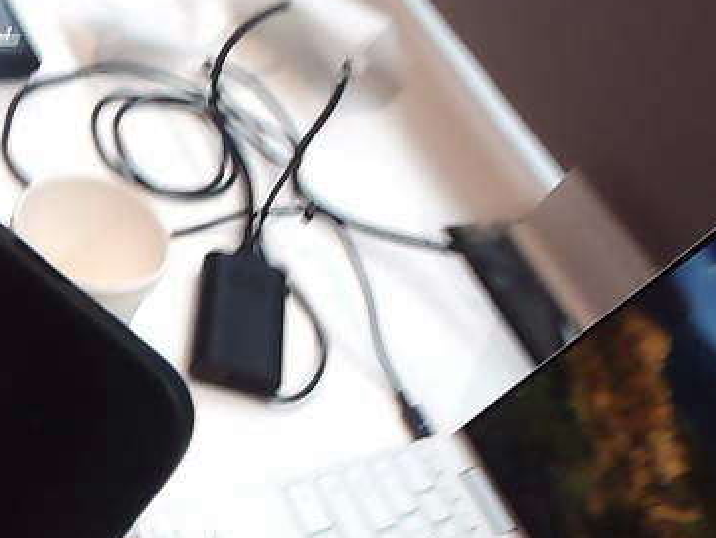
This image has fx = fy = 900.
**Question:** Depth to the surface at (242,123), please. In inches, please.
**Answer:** Approximately 26.2 in.

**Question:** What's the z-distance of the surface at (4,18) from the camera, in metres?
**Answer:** It's about 0.600 m away.

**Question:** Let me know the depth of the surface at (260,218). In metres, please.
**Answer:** 0.598 m.

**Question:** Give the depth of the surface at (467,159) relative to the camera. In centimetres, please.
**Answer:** 76.2 cm, roughly.

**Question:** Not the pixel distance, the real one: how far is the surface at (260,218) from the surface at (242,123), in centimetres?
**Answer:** About 10.3 cm.

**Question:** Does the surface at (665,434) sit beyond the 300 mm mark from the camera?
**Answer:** yes

